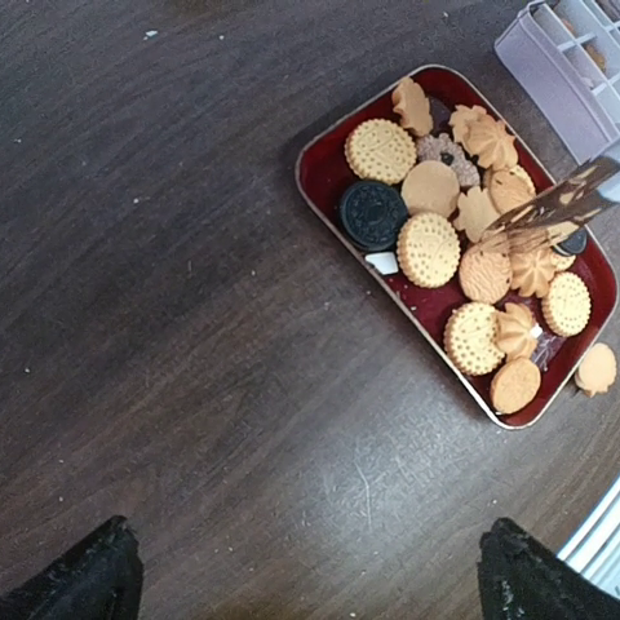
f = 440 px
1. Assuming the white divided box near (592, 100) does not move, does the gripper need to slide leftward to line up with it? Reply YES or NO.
NO
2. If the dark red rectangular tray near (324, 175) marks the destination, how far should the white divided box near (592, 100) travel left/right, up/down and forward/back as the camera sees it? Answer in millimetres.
Left by 214 millimeters / down by 79 millimeters / forward by 13 millimeters
